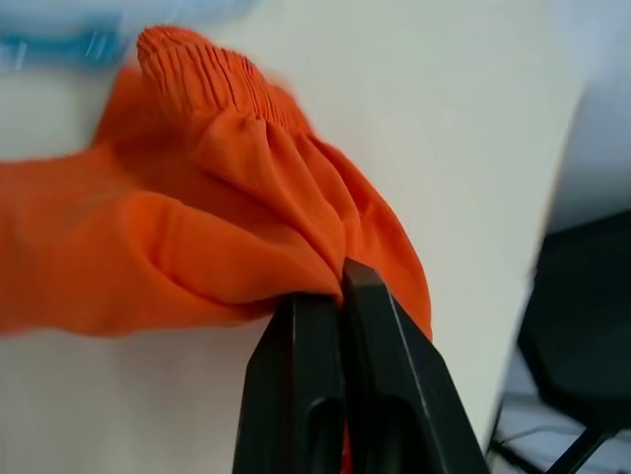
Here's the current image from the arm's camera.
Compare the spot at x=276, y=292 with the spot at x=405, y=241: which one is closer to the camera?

the spot at x=276, y=292

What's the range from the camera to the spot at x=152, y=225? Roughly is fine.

I'd say 8 cm.

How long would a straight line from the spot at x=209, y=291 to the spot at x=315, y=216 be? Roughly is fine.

Straight line: 3 cm.

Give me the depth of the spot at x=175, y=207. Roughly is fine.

It's 8 cm away.

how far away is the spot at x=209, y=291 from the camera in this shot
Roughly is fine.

The camera is 8 cm from the spot at x=209, y=291.

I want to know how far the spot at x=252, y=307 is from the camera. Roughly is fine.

I'd say 8 cm.

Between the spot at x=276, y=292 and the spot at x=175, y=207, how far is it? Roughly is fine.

They're about 3 cm apart.

